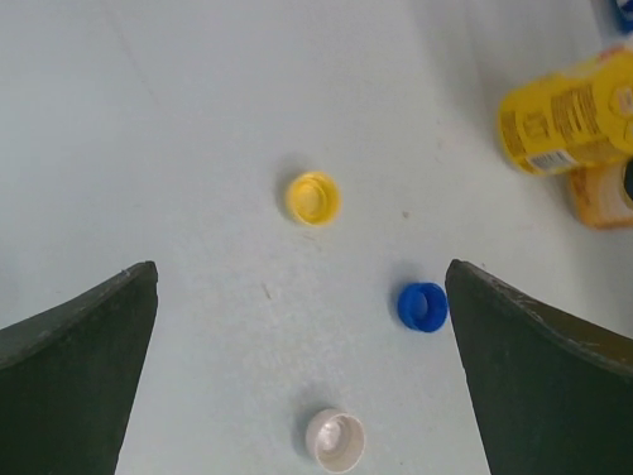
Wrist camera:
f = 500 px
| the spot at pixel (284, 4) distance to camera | 29 centimetres |
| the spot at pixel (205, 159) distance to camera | 26 centimetres |
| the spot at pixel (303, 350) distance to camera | 28 centimetres |
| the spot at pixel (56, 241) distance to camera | 22 centimetres |
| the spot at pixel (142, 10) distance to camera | 25 centimetres |
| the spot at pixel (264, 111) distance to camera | 28 centimetres |
